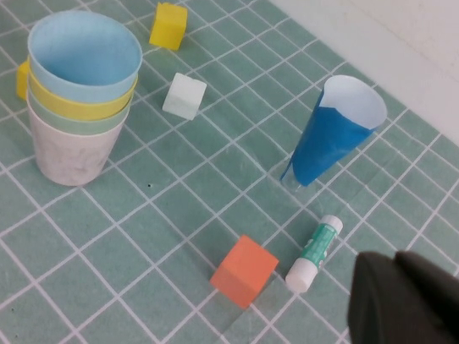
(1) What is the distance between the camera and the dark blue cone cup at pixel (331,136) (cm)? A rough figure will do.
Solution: 42
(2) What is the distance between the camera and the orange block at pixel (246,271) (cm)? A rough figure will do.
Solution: 39
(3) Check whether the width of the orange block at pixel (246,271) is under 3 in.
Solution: yes
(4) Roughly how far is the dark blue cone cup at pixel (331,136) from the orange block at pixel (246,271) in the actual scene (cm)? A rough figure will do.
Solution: 13
